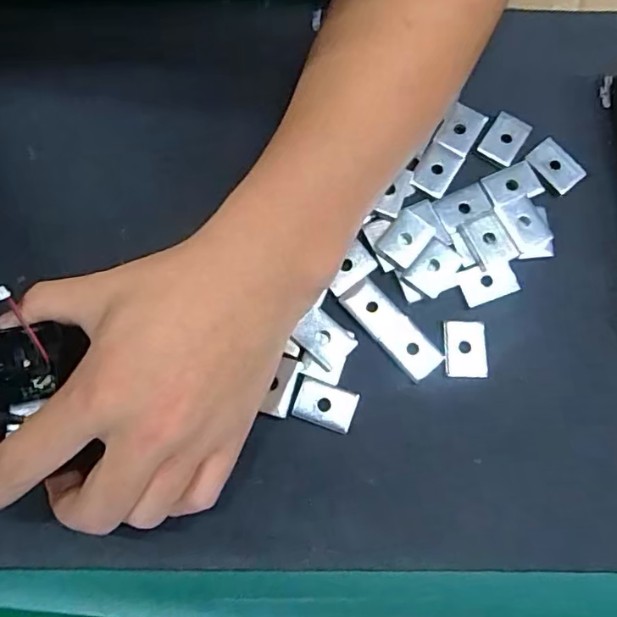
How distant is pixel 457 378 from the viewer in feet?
0.877

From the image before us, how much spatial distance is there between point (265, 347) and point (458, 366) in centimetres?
9.9

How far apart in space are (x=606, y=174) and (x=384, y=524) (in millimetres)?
219

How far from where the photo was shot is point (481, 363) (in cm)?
26.7

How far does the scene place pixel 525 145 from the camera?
30.0 cm

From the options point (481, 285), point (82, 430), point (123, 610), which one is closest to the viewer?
point (82, 430)

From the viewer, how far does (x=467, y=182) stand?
0.293 meters

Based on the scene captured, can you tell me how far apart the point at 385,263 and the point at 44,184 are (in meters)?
0.186

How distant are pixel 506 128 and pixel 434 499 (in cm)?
19.6

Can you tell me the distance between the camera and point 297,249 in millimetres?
225

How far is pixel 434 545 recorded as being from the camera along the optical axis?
251 mm

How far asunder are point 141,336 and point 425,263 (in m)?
0.143

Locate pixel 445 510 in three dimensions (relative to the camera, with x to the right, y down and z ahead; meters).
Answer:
(0.063, 0.093, 0.255)

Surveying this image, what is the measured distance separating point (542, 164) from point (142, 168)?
0.705 feet

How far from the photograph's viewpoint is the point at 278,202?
0.727 ft

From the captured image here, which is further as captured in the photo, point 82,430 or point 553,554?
point 553,554

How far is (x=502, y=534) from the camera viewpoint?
0.832 ft

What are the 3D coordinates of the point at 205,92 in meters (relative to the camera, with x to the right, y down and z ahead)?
(-0.059, -0.124, 0.317)

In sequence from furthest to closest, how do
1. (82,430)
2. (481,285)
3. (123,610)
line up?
(481,285)
(123,610)
(82,430)

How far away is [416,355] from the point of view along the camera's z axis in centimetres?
26.7

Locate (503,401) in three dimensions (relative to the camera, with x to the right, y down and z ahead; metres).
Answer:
(0.094, 0.045, 0.266)

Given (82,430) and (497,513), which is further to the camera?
(497,513)

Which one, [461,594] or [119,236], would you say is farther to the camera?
[119,236]
